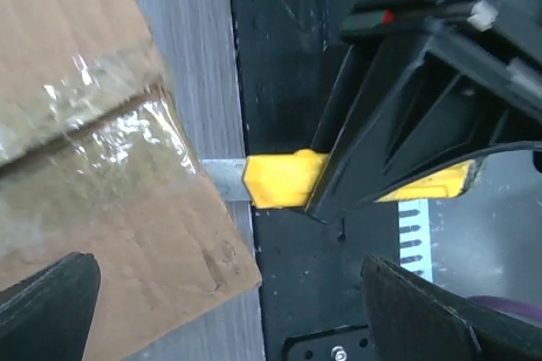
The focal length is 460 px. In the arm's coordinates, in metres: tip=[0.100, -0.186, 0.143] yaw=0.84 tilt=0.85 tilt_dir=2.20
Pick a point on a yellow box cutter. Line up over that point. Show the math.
Yellow box cutter: pixel (267, 179)
Where the gripper would land: (210, 251)
Error right in the picture ≈ 0.025 m
Error up in the picture ≈ 0.028 m
Picture right, in the arm's axes = (cos(yaw), sin(yaw)) = (cos(0.84), sin(0.84)) = (0.667, 0.745)
Picture up, in the arm's axes = (-sin(yaw), cos(yaw)) = (-0.745, 0.667)
Move = error right × picture right + error up × picture up = 0.025 × (0.667, 0.745) + 0.028 × (-0.745, 0.667) = (-0.004, 0.037) m
Goal = tip + move = (0.100, -0.186) + (-0.004, 0.037) = (0.096, -0.149) m
Distance to move = √((-0.004)² + 0.037²) = 0.037 m
Lined up already (within 0.02 m)? 0.037 ≥ 0.02, so no
